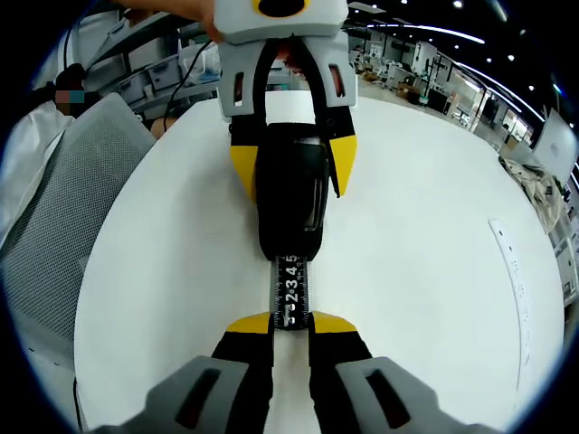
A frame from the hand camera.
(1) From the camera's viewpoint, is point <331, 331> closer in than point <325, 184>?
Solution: Yes
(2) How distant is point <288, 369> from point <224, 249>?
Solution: ~11.0 centimeters
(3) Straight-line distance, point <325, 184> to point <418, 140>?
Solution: ~33.4 centimeters
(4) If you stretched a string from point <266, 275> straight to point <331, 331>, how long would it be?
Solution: ~7.5 centimeters
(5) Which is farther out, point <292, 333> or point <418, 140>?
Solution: Point <418, 140>
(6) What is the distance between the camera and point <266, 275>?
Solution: ~14.5 centimeters
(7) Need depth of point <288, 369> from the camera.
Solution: ~10.3 centimeters
